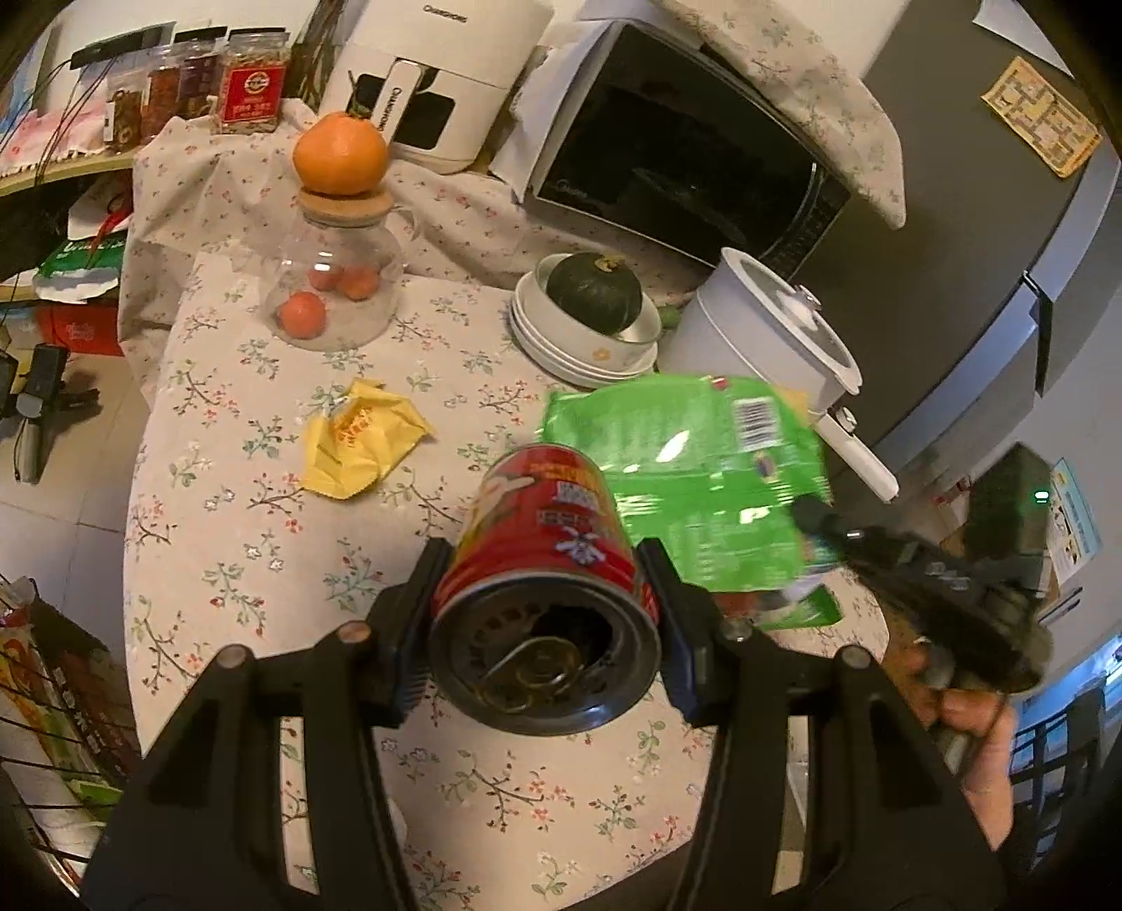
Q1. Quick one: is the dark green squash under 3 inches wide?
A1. no

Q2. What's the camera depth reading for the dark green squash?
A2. 15.8 inches

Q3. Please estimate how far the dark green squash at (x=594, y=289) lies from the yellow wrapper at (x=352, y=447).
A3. 10.5 inches

